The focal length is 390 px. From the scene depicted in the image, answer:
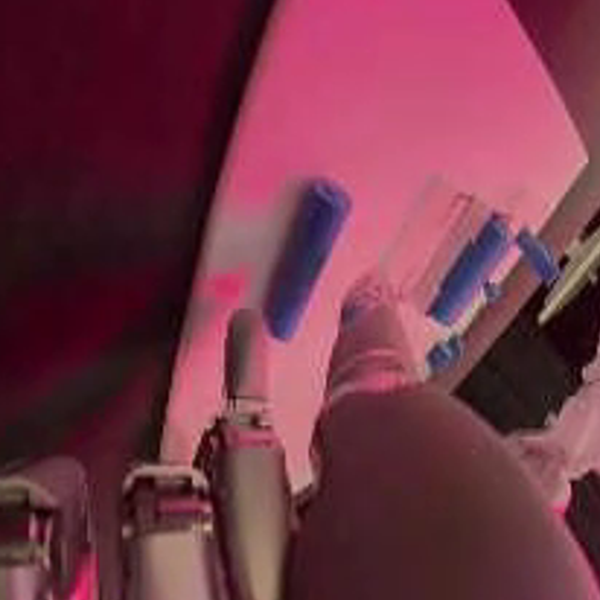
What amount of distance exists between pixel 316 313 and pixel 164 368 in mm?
74

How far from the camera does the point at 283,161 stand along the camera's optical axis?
4.57 inches

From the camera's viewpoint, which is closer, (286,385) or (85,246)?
(85,246)

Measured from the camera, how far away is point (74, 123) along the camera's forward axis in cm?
7.4

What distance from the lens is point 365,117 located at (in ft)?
0.412

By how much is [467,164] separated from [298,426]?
173 mm

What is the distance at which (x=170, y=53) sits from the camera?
0.080m

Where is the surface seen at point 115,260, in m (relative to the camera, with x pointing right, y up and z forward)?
(-0.049, 0.010, 0.101)

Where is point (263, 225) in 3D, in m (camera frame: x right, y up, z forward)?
(-0.012, 0.019, 0.127)

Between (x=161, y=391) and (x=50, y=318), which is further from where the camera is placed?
(x=161, y=391)

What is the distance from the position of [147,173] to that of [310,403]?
7.27 inches

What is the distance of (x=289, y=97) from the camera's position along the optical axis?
0.104m

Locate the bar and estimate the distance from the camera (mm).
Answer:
(310, 251), 125 mm

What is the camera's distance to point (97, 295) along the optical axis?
103mm

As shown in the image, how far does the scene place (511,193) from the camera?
25.1 centimetres

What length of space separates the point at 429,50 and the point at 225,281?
0.302 ft

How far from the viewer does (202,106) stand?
9.3 centimetres

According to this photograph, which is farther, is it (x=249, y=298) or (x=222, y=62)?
(x=249, y=298)
